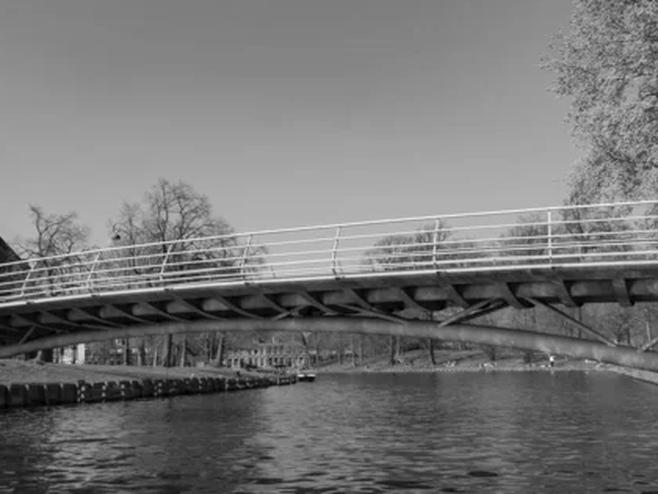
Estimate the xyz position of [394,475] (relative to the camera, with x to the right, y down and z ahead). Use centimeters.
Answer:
(149, 527, 1862)

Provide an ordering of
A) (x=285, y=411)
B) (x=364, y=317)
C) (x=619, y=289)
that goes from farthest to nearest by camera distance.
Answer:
1. (x=285, y=411)
2. (x=364, y=317)
3. (x=619, y=289)

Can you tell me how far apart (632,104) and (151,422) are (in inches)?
894

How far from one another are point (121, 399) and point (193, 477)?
33694 mm

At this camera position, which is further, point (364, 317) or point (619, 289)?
point (364, 317)

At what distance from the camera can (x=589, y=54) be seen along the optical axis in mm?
31983

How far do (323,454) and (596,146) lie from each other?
16.5m

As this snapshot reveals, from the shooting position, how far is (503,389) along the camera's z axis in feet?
207

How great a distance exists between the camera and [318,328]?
881 inches

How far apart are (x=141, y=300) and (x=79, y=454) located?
480 cm

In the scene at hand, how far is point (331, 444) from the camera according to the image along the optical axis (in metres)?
25.7

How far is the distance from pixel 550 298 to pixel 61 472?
1276 centimetres

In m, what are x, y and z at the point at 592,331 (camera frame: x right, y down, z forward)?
(5.88, 1.89, 18.31)

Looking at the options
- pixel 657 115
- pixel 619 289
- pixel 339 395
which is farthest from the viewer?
pixel 339 395

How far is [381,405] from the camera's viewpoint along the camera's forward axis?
1801 inches

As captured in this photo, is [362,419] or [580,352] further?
[362,419]

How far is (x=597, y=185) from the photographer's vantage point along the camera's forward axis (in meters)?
32.2

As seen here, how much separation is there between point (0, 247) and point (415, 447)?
2225 inches

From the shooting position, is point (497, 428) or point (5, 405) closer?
point (497, 428)

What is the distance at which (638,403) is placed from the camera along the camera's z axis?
138ft

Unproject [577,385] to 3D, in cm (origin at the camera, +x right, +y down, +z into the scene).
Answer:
(2131, 1187, 7038)

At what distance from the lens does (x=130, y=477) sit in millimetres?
18370

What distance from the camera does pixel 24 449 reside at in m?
23.5
